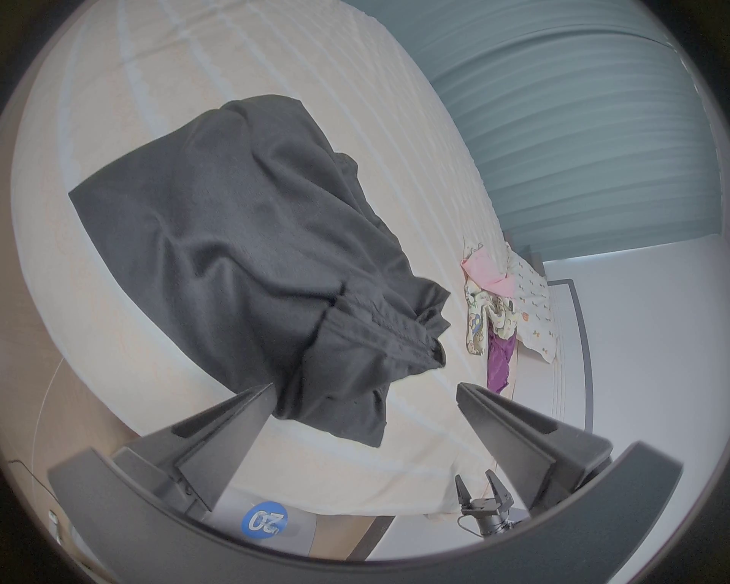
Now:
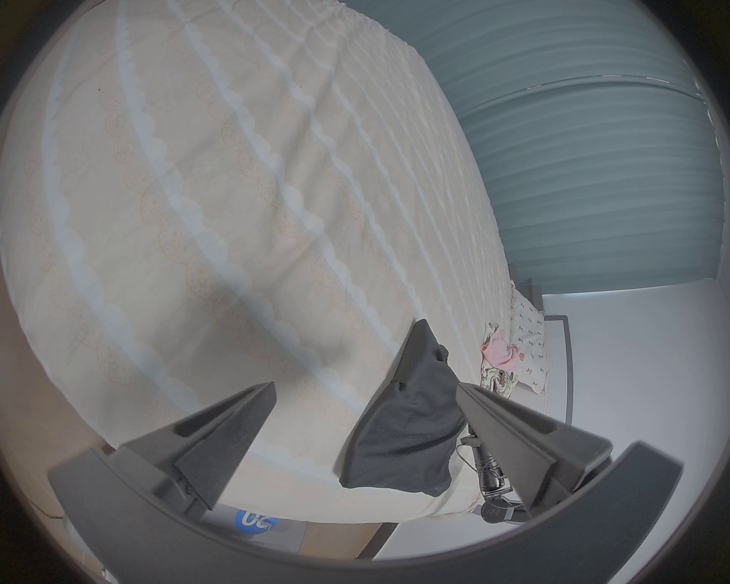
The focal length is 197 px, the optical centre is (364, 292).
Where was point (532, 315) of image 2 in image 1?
[534, 277]
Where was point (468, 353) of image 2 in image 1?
[432, 241]
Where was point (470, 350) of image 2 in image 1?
[435, 241]
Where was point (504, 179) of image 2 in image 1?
[487, 136]
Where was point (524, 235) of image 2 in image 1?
[516, 195]
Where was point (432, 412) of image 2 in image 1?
[299, 197]
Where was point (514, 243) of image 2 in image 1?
[506, 205]
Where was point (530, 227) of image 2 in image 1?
[521, 185]
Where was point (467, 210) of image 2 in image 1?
[422, 117]
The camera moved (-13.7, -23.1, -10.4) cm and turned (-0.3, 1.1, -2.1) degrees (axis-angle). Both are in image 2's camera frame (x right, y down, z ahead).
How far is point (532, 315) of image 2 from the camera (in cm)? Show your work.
Match in image 1: (534, 277)
Lens distortion: too large to triangulate
Depth by eye ≈ 117.9 cm
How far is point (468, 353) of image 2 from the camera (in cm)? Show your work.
Match in image 1: (432, 241)
Lens distortion: too large to triangulate
Depth by eye ≈ 42.9 cm
